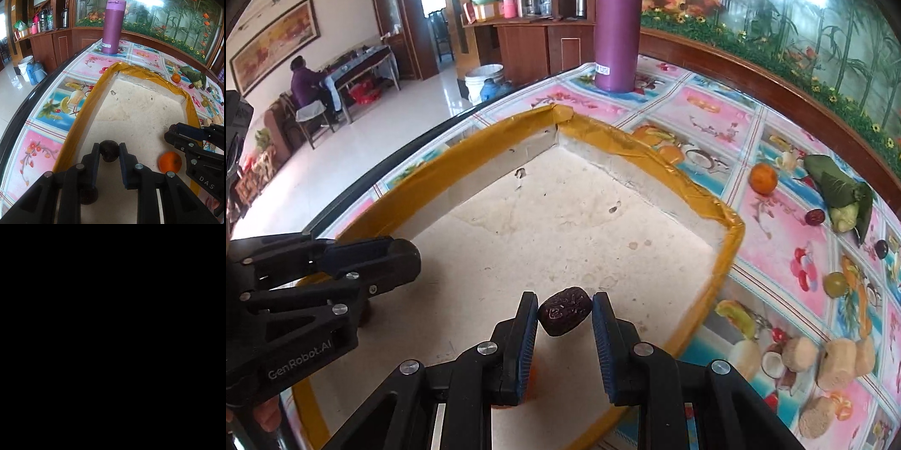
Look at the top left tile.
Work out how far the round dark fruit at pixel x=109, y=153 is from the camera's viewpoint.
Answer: Roughly 4.4 inches.
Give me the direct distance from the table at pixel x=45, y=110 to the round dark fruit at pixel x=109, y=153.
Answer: They're about 5.4 inches apart.
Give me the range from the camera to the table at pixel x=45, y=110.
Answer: The camera is 6.4 inches from the table at pixel x=45, y=110.
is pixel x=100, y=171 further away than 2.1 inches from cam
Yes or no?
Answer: Yes.
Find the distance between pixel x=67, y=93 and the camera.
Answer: It's 7.7 inches away.
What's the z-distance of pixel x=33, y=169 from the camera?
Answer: Around 4.0 inches.
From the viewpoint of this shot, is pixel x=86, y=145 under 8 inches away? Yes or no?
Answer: Yes.
